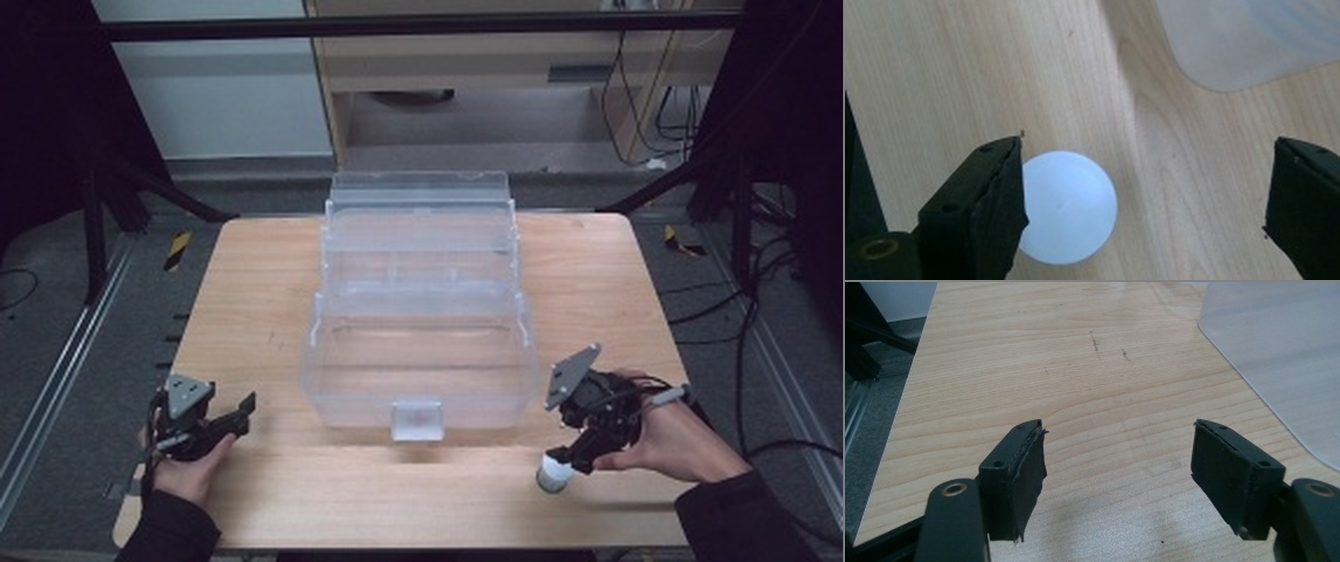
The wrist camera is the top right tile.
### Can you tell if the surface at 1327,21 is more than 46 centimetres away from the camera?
No

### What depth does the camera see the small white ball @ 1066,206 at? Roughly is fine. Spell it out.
Fifteen centimetres

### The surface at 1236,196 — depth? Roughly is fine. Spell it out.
Twenty centimetres

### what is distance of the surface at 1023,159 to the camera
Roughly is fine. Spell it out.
Twenty centimetres

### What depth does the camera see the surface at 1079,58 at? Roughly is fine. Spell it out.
Twenty centimetres

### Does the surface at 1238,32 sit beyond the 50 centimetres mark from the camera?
No

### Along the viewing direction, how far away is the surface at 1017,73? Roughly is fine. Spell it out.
Twenty centimetres

